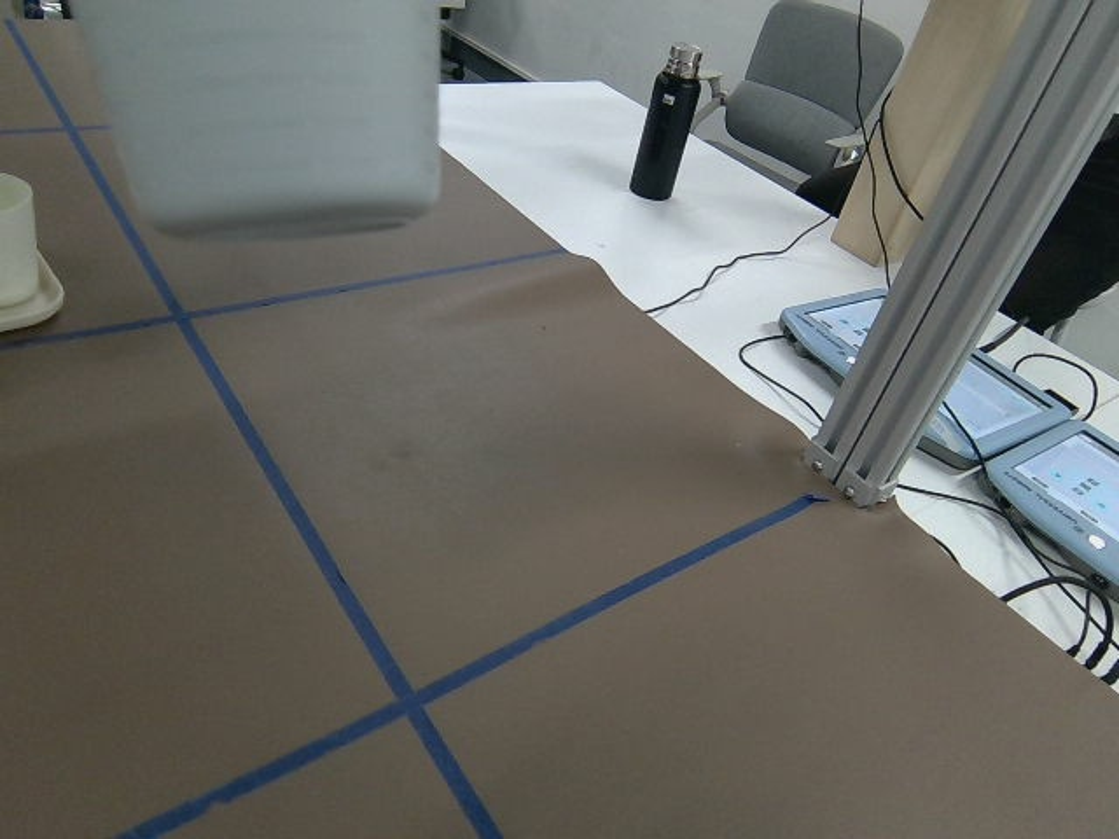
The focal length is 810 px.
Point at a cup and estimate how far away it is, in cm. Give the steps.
Position in the image: (18, 208)
Opposite edges: (19, 179), (19, 303)
Size in pixels = 303 - 179 = 124 px
Physical size: about 9.4 cm
Distance from the camera = focal length * physical size / size in pixels = 810 * 9.4 / 124 = 61.4 cm
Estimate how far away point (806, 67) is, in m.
2.38
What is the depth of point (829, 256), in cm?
125.3
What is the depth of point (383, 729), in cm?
41.9
